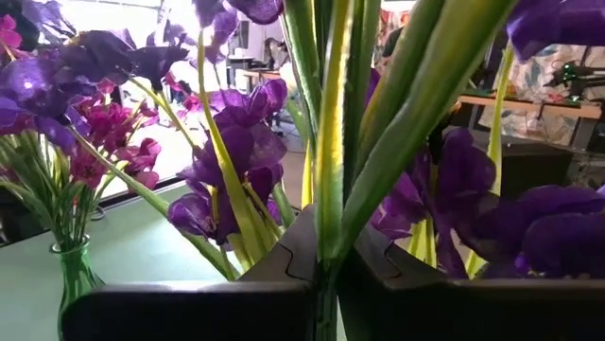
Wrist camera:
What is the distance between the camera and the spot at pixel 170,304?
Answer: ~34 mm
Depth to the spot at pixel 567,130, please.
Answer: ~2298 mm
Can you estimate how far the spot at pixel 170,304 is from the spot at pixel 409,213?
Answer: ~103 mm
how much farther is the spot at pixel 409,213 compared to the spot at pixel 108,305
Answer: ~86 mm
Estimate the distance from the camera to the spot at pixel 164,281.
Answer: ~463 mm
